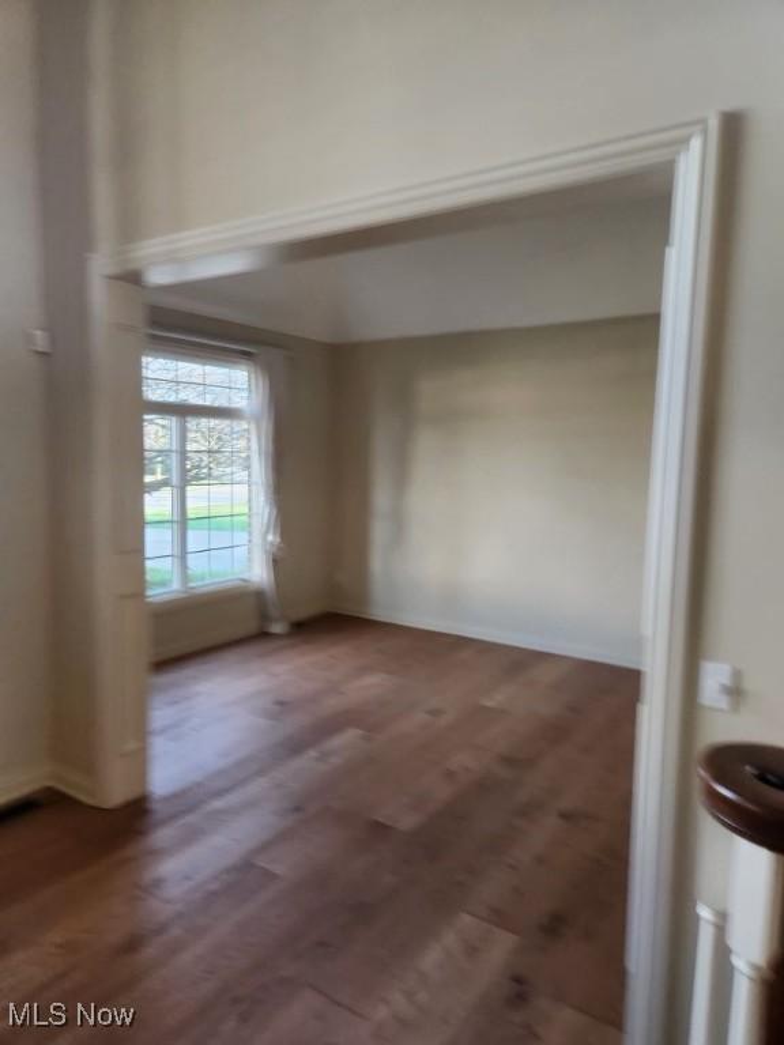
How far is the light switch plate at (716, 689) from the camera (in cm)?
154.9
